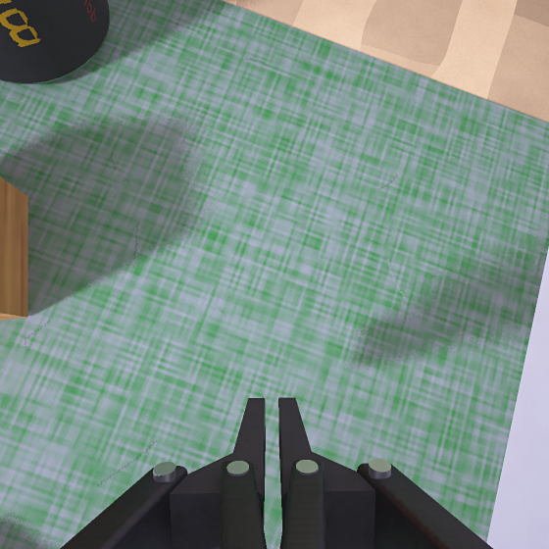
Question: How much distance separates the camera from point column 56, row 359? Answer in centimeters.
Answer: 15.0 cm or so.

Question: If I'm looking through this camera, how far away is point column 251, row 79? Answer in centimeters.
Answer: Maybe 17.9 cm.

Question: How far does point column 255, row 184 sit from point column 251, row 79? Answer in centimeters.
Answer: Straight line: 5.1 cm.

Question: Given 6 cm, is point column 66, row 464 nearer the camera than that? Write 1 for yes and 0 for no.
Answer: 0

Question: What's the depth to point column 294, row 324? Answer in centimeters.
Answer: Approximately 16.1 cm.

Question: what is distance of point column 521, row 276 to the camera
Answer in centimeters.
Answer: 17.3 cm or so.

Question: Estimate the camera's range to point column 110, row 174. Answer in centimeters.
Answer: 16.6 cm or so.

